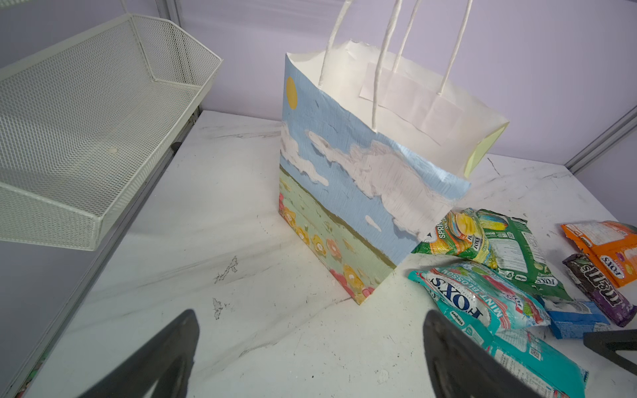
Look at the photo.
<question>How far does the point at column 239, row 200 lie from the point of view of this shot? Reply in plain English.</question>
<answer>It's about 17.4 in away.</answer>
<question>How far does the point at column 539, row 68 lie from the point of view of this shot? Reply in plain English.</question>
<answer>It's about 21.2 in away.</answer>
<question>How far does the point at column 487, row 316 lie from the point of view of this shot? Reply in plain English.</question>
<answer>It's about 11.9 in away.</answer>
